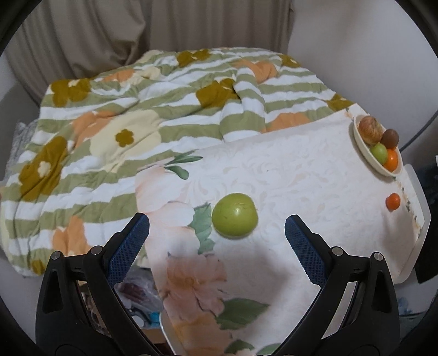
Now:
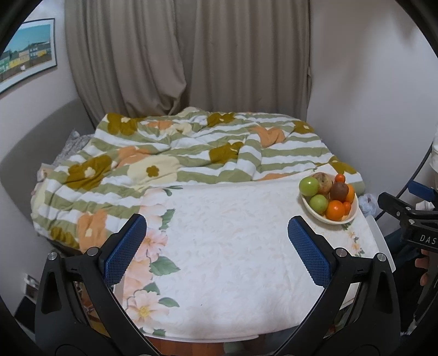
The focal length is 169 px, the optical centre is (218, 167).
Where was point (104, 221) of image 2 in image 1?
[83, 233]
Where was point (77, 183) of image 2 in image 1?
[35, 191]
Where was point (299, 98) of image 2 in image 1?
[278, 33]
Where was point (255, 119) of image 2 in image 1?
[234, 53]
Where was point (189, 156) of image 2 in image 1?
[170, 105]
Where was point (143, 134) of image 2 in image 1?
[100, 92]
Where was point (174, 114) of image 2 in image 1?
[133, 62]
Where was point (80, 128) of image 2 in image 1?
[25, 117]
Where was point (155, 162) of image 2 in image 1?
[125, 124]
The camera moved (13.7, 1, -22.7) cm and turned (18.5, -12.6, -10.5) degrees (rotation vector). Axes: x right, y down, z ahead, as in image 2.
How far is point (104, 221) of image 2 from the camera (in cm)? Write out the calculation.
Same point in image 1: (83, 233)
Lens distortion: too large to triangulate
Depth ≈ 59.1 cm
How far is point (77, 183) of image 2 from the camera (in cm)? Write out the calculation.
Same point in image 1: (35, 191)
Lens distortion: too large to triangulate
Depth ≈ 69.5 cm
